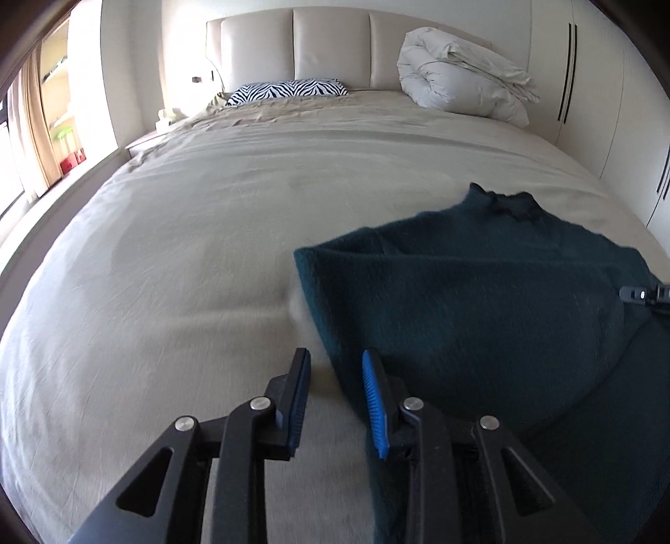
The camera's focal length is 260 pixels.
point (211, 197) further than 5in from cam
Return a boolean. True
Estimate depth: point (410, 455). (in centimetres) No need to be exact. 6cm
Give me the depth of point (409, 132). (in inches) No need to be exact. 20in
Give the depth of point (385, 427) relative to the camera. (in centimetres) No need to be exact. 7cm
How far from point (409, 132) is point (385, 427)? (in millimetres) 631mm
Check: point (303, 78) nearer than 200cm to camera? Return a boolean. True
